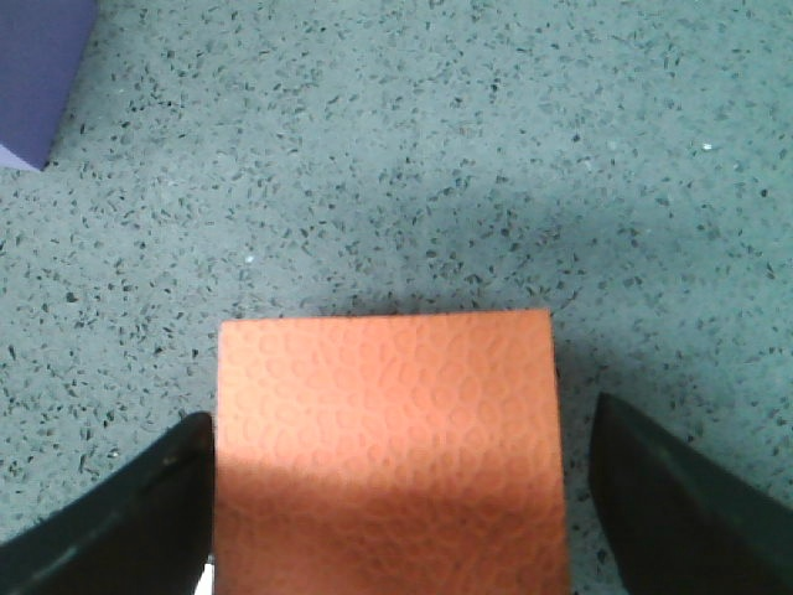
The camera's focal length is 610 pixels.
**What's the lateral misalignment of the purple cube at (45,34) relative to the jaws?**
From here, 0.101m to the left.

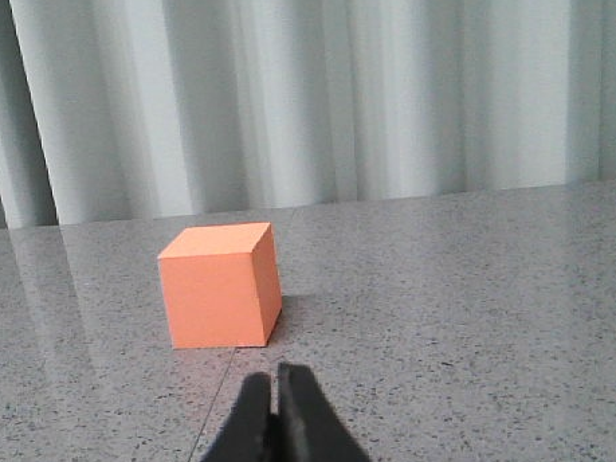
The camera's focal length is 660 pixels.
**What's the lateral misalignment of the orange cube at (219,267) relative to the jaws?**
From here, 0.034m to the left.

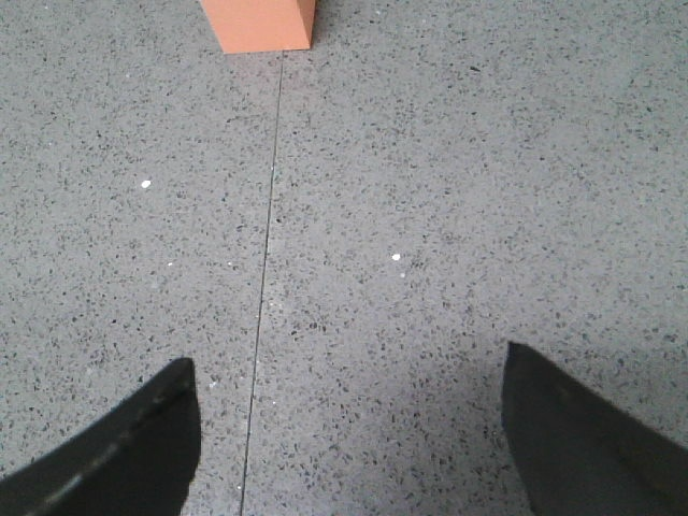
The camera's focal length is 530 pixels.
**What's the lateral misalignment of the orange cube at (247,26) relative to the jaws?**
From here, 0.065m to the left.

